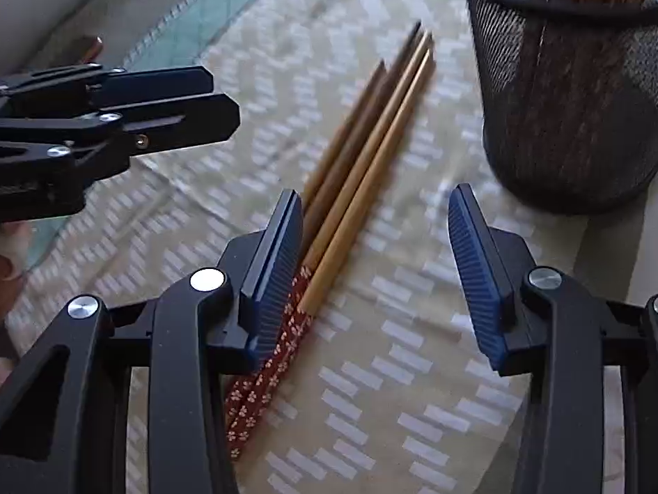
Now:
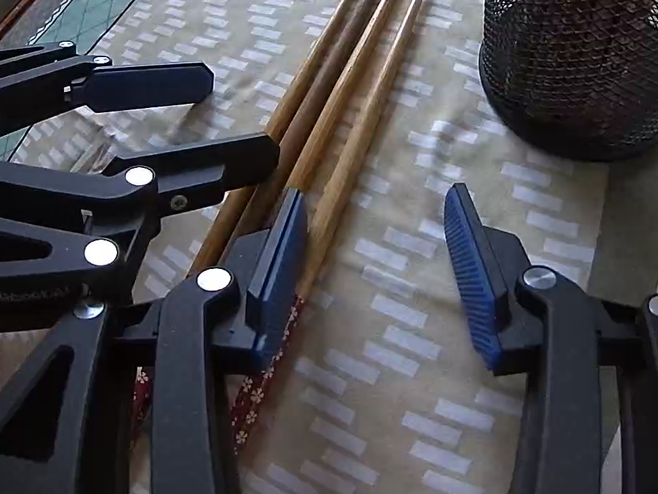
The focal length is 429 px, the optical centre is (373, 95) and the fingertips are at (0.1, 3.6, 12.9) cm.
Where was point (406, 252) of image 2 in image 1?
[411, 287]
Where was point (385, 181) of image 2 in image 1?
[398, 230]
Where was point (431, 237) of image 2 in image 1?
[432, 275]
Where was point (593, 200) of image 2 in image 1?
[569, 250]
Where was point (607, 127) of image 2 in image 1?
[583, 185]
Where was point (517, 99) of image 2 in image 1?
[509, 162]
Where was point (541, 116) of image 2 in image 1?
[528, 176]
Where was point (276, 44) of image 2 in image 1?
[316, 112]
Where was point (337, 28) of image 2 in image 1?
[366, 98]
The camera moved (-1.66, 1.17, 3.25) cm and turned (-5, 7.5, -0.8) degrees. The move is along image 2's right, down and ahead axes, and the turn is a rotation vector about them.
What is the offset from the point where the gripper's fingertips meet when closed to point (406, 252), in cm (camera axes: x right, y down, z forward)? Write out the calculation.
In image 1: (411, 287)
Lens distortion: significant, but it mostly cancels in the depth
Without the rotation = (411, 287) rotated by (5, -7.5, 0.8) degrees = (352, 243)
Shift in x = 352 - 406 = -54 px
Pixels from centre = 352 - 373 = -21 px
Depth = (focal length * move right - pixels from centre * move ahead) / shift = (429 * (-1.66) - (-21) * 3.25) / (-54) = (-712.14 - (-68.25)) / (-54) = -643.89 / (-54) = 11.9 cm
Right of the camera ~ 1.0 cm
Down from the camera ~ 4.6 cm
From the fingertips = (right, down, depth) - fingertips = (1.0, 4.6, 11.9) - (0.1, 3.6, 12.9) = (0.9, 1.0, -1.0) cm
Between the fingers? yes
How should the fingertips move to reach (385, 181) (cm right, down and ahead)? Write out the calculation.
In image 1: (398, 230)
Lens distortion: small
Without the rotation = (398, 230) rotated by (5, -7.5, 0.8) degrees = (340, 190)
Shift in x = 340 - 385 = -45 px
Pixels from centre = 340 - 373 = -33 px
Depth = (focal length * move right - pixels from centre * move ahead) / shift = (429 * (-1.66) - (-33) * 3.25) / (-45) = (-712.14 - (-107.25)) / (-45) = -604.89 / (-45) = 13.4 cm
Right of the camera = (x - centre x) * depth / focal length = (385 - 373) * 13.4 / 429 = 0.4 cm
Down from the camera = (y - centre y) * depth / focal length = (181 - 95) * 13.4 / 429 = 2.7 cm
From the fingertips = (right, down, depth) - fingertips = (0.4, 2.7, 13.4) - (0.1, 3.6, 12.9) = (0.3, -0.9, 0.5) cm
Between the fingers? maybe
